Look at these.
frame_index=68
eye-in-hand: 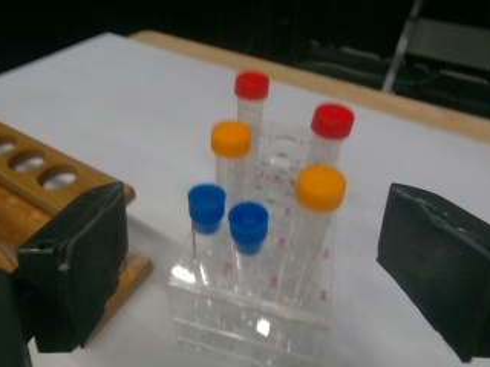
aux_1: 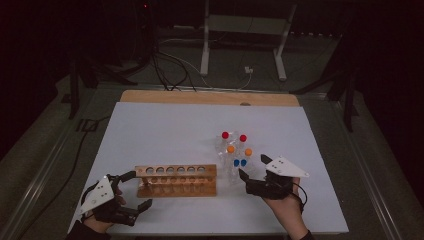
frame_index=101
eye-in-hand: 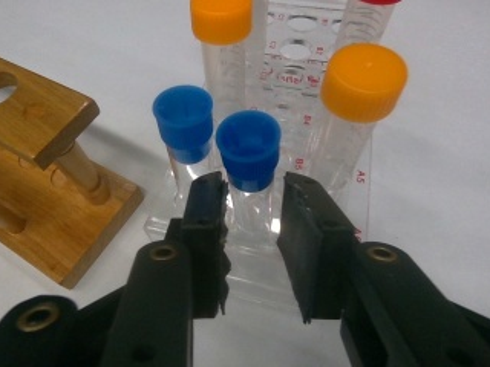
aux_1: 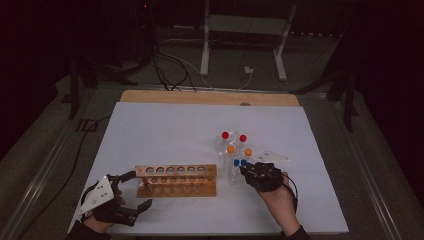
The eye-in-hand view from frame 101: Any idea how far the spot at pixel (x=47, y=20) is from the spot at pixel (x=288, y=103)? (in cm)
28.4 cm
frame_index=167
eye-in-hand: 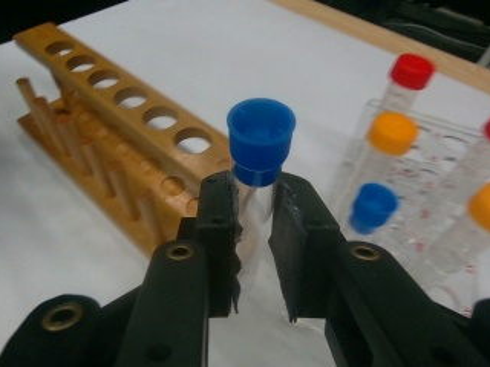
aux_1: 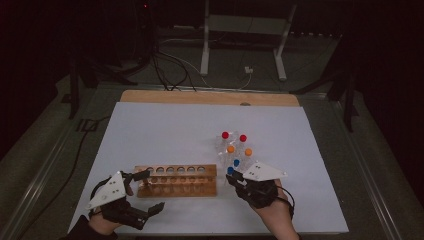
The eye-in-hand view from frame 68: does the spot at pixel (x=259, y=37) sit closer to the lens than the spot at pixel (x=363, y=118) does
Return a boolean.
false
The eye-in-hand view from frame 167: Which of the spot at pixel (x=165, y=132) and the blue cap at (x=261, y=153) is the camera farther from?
the spot at pixel (x=165, y=132)
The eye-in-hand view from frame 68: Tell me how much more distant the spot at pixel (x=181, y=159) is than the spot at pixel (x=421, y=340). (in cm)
12.0 cm
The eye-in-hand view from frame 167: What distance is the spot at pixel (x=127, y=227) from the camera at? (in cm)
23.6 cm
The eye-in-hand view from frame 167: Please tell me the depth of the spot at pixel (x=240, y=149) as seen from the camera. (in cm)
6.9 cm
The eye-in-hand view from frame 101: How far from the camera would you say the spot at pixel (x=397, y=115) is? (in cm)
24.4 cm
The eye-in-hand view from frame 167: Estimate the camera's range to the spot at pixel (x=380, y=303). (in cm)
5.7 cm
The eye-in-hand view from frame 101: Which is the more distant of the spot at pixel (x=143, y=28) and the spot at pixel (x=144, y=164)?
the spot at pixel (x=143, y=28)
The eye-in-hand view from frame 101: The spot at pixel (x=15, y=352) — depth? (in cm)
4.7 cm
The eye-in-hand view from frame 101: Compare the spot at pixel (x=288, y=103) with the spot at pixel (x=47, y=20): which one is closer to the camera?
the spot at pixel (x=288, y=103)
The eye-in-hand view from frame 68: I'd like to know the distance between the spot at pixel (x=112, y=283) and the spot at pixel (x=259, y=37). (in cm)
166.0 cm
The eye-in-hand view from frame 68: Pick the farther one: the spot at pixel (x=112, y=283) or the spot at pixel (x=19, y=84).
the spot at pixel (x=19, y=84)
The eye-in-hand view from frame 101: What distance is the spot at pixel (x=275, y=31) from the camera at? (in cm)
18.2 cm
